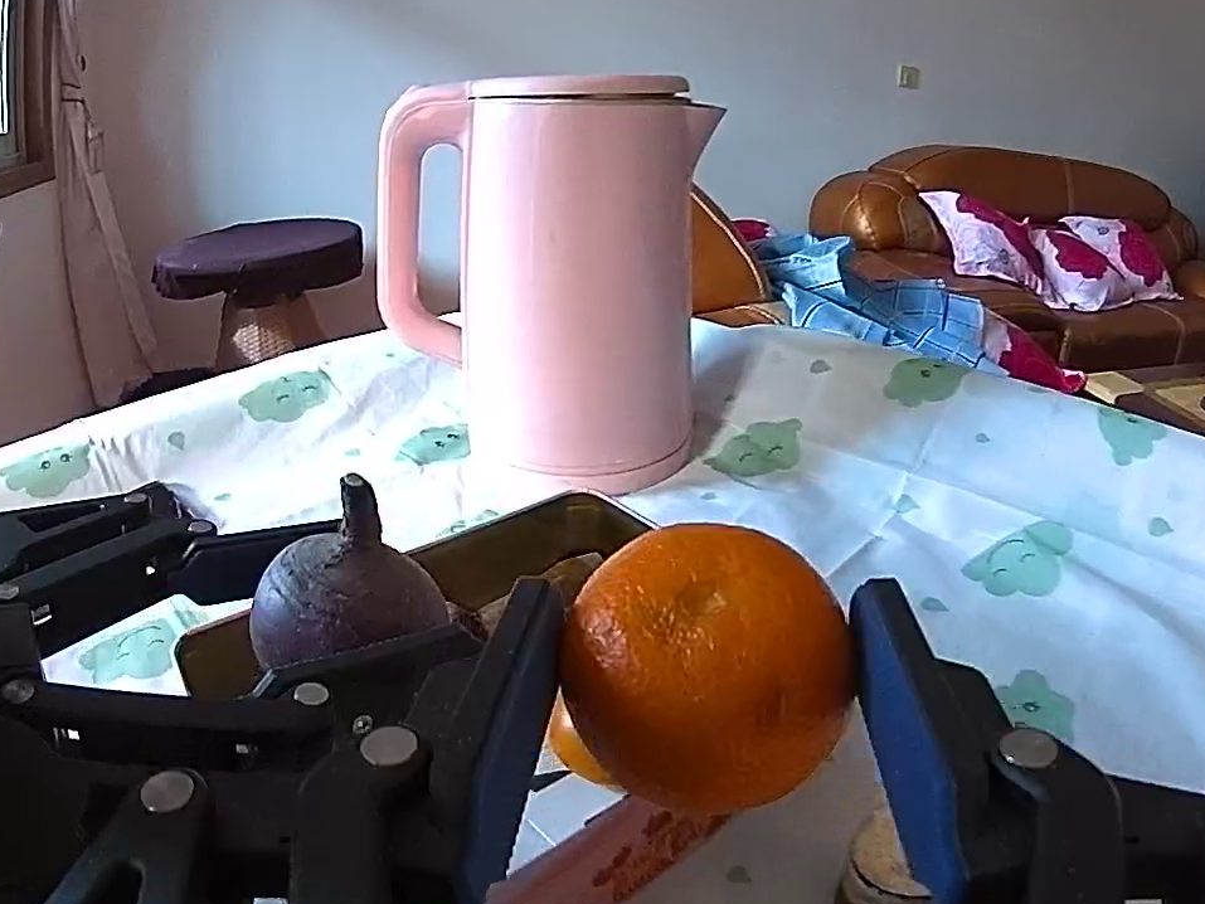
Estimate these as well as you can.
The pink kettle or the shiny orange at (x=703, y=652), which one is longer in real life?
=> pink kettle
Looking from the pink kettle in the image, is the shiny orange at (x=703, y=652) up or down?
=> down
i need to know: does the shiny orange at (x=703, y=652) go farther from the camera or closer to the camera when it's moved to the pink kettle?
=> farther
